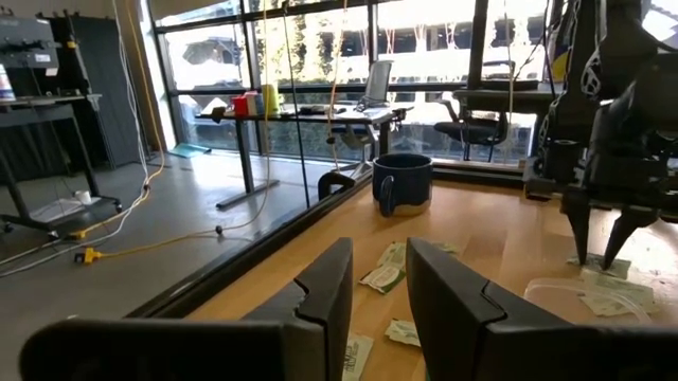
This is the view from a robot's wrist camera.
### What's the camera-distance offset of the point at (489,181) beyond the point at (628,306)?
The point at (489,181) is 0.37 metres farther back.

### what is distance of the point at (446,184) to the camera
Approximately 0.74 metres.

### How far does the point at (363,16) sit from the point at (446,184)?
2.96 metres or so.

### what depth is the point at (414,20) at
Approximately 3.03 metres.

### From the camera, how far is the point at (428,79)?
Approximately 3.13 metres.

